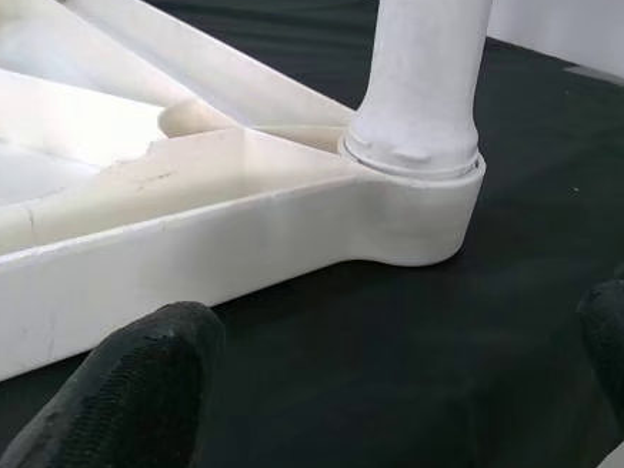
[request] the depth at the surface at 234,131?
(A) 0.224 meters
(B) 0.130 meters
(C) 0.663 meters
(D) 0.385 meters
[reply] (A)
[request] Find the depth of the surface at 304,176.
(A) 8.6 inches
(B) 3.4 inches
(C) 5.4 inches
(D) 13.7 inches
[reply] (A)
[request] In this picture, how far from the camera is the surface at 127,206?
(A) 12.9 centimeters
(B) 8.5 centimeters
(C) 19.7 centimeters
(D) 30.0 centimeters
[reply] (C)
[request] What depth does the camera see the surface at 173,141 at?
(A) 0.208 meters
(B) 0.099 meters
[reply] (A)
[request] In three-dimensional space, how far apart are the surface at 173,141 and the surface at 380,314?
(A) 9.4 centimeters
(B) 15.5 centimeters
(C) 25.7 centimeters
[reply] (A)
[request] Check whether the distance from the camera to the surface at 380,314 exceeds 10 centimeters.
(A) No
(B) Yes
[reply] (B)
